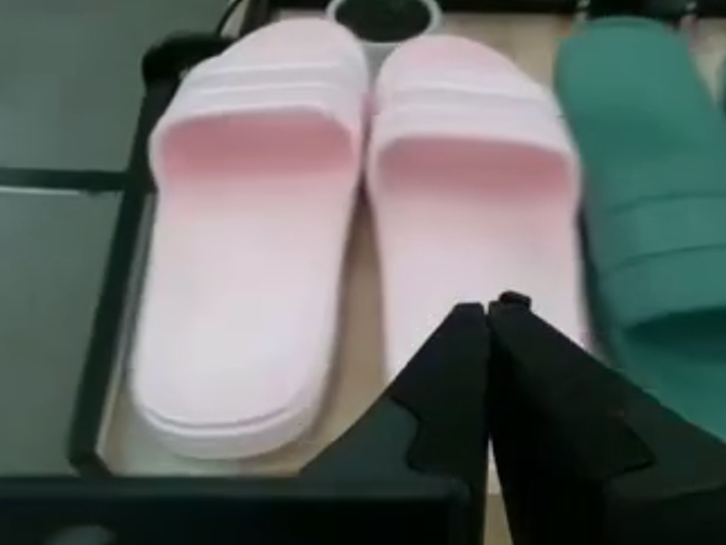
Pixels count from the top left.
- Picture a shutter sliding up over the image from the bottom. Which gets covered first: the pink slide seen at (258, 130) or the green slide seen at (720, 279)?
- The green slide.
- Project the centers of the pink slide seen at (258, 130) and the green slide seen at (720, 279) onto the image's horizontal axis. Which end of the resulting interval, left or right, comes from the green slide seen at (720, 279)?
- Right.
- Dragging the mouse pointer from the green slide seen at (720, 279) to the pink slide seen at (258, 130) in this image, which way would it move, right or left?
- Left.
